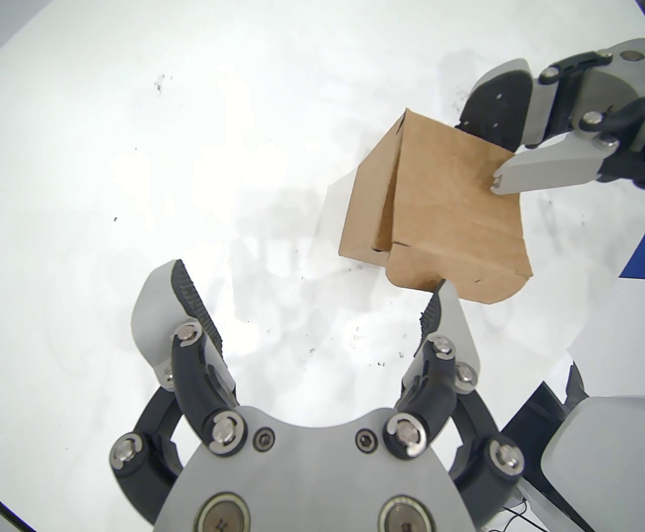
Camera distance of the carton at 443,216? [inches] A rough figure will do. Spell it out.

Five inches.

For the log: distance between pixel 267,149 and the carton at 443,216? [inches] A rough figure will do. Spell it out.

Six inches.

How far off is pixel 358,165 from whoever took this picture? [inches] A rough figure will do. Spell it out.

Eight inches.

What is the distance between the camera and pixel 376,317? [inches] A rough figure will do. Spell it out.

Nine inches.

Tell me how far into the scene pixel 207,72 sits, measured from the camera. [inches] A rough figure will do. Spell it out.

Seven inches.

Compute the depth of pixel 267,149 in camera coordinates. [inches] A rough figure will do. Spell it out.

Eight inches.

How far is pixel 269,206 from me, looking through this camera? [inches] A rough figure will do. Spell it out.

Eight inches.

